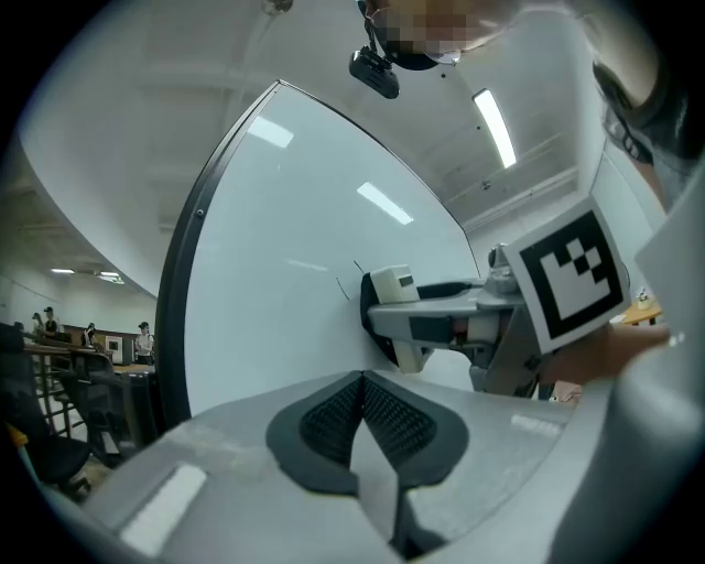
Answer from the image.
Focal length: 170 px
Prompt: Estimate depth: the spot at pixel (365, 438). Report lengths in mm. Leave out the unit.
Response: 124

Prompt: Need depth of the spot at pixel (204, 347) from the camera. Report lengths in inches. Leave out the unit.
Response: 3.1

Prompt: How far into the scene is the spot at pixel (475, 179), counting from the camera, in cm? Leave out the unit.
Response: 147.7

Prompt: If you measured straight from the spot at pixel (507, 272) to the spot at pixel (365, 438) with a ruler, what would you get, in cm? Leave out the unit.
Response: 18.3

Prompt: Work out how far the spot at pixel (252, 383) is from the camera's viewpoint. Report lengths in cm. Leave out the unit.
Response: 9.1

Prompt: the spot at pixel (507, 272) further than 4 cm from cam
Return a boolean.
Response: True

